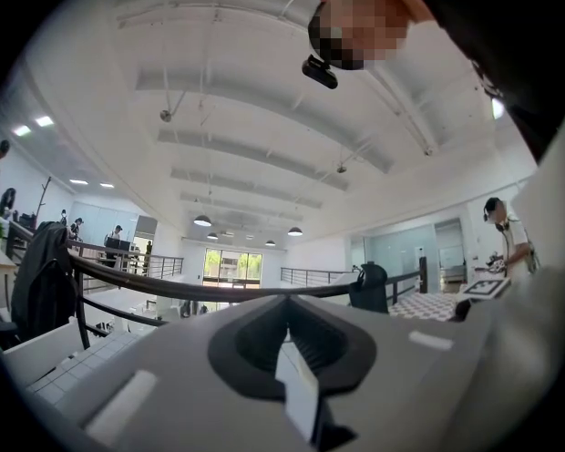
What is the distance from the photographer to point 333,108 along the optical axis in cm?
188.9

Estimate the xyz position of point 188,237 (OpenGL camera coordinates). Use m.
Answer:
(-4.165, -0.490, -5.403)

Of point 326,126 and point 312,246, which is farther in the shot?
point 312,246

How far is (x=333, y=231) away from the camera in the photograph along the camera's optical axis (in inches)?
180.49

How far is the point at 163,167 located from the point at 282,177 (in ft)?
11.879

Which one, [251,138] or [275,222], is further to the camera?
[275,222]

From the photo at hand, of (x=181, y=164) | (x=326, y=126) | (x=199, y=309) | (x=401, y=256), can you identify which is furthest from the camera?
(x=199, y=309)

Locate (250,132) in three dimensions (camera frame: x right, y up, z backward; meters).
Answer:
(-0.684, 1.974, -2.557)

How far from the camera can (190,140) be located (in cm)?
254.9

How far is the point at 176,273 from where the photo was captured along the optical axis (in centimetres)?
469.5

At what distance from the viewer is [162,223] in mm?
3953

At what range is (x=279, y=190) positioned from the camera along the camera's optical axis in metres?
4.568

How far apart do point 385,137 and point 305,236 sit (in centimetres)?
444.9

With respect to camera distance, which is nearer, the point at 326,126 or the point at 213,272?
the point at 326,126

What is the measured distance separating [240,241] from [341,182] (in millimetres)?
4799

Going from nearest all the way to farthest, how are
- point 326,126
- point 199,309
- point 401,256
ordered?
point 326,126, point 401,256, point 199,309

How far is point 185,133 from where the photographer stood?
7.901 ft

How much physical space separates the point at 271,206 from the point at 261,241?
2016mm

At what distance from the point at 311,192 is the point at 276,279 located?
412.4 centimetres

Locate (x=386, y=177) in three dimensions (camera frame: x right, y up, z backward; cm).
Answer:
(287.4, 136.4, -315.8)

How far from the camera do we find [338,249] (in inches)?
180.74

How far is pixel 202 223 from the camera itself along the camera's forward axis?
3526 mm

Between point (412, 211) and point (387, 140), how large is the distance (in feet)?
5.562
